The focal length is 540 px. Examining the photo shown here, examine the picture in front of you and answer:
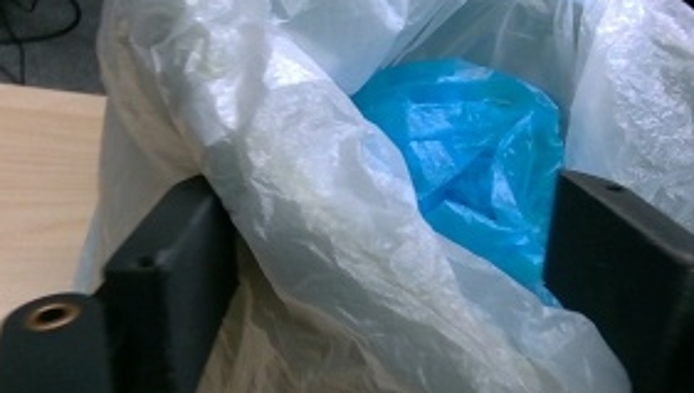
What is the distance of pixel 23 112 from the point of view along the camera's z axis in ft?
1.087

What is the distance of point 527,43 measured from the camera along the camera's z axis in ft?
0.730

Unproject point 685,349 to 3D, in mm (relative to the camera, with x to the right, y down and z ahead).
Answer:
(46, 21, 73)

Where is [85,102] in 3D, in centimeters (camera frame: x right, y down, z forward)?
(-17.6, -6.3, 35.6)

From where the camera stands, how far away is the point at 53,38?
4.510ft

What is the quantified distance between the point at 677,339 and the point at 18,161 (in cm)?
33.2

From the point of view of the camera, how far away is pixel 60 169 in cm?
31.3

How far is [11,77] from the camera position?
123.1 centimetres

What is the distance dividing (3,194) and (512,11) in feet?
0.901

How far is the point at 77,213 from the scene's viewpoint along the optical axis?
0.299 m

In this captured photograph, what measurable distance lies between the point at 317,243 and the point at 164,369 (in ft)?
0.086

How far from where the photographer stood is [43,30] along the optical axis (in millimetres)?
1376

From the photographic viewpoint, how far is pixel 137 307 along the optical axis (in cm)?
7.0

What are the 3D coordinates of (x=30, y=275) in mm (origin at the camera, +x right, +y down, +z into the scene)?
(-156, 39, 265)

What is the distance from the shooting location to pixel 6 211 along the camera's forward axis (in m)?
0.283

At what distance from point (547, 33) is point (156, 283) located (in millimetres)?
201
